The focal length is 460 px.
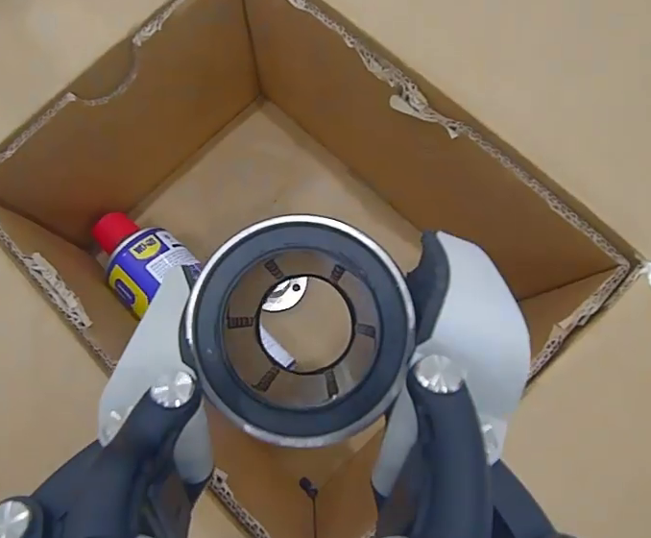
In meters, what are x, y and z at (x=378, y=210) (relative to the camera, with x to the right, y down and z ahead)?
(0.044, -0.050, 0.410)

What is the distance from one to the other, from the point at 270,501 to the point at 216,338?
0.19 meters

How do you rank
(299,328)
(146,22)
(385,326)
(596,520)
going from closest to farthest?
1. (385,326)
2. (596,520)
3. (146,22)
4. (299,328)

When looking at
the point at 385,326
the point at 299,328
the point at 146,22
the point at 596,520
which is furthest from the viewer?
the point at 299,328

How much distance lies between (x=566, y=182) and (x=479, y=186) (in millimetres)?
53

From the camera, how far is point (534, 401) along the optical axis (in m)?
0.23

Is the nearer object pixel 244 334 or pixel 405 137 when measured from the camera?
pixel 244 334

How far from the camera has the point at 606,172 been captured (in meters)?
0.24

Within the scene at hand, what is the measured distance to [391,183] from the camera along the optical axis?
0.38 metres

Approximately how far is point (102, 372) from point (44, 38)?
20.9 cm

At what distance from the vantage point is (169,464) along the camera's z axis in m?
0.08

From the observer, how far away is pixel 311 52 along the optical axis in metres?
0.31

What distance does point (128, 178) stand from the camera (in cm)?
36.5

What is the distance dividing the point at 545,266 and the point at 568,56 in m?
0.12

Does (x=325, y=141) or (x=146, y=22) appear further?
(x=325, y=141)

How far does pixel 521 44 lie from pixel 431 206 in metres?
0.13

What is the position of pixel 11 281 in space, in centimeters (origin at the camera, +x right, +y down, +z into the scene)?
(-17.2, 0.7, 23.1)

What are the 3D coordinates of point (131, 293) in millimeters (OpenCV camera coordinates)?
(-147, 19, 328)

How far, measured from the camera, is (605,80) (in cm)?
24.7

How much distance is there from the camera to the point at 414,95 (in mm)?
268

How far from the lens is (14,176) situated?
0.27 metres

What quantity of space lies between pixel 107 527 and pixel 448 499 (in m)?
0.05

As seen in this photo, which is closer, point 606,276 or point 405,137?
point 606,276
